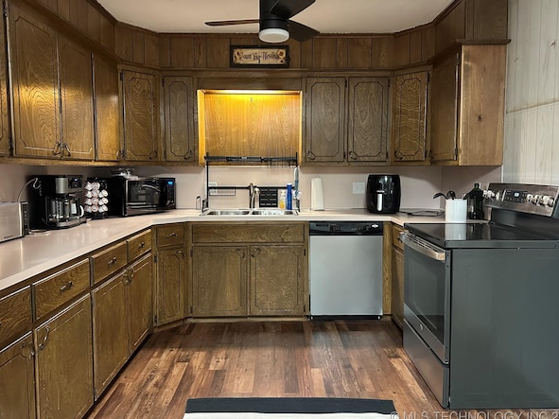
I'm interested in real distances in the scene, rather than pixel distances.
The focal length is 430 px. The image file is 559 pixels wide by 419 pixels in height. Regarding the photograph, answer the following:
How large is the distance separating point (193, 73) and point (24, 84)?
174 cm

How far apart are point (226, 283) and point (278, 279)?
1.41 ft

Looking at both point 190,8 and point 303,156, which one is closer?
point 190,8

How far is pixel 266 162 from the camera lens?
4.05m

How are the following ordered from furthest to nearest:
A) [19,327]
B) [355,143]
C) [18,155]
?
[355,143], [18,155], [19,327]

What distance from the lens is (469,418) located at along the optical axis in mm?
2227

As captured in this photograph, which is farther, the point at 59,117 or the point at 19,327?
the point at 59,117

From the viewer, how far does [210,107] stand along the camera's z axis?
406 centimetres

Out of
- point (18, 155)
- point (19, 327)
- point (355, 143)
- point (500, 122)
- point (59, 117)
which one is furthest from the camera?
point (355, 143)

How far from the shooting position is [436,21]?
337 cm

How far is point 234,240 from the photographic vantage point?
139 inches

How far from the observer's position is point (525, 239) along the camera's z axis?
7.40ft

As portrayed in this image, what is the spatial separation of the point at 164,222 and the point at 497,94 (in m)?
2.56

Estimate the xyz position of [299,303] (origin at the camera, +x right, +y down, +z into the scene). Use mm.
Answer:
(165, 777, 3611)

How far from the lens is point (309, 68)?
12.1 feet

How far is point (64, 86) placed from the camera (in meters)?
2.57

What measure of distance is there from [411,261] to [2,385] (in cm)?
225

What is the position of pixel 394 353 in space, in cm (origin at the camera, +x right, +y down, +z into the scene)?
(80, 100, 302)

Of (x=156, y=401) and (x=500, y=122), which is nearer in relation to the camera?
(x=156, y=401)

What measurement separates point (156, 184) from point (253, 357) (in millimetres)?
1641

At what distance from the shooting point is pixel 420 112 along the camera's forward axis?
11.8ft

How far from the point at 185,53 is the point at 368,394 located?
2.98 meters

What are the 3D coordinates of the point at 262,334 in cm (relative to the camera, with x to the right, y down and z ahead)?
(-13, 97, 337)
